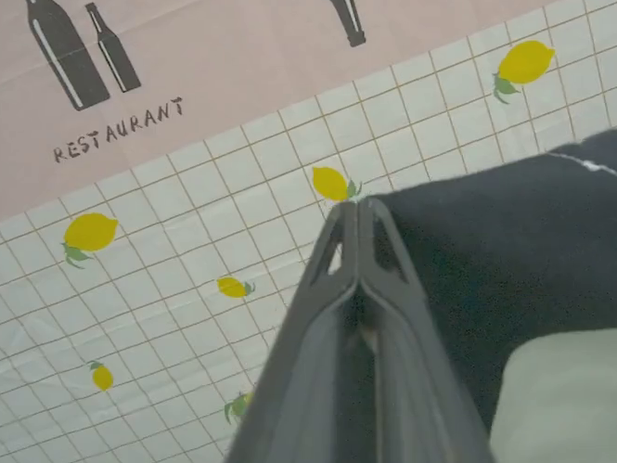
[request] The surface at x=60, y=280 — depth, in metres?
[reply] 0.647
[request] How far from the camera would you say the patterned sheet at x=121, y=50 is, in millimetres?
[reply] 533
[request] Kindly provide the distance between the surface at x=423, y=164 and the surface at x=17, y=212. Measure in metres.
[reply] 0.531
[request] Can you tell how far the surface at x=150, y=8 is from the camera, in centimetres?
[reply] 51.6
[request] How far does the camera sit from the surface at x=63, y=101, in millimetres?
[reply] 556
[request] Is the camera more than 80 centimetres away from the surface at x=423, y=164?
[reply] No
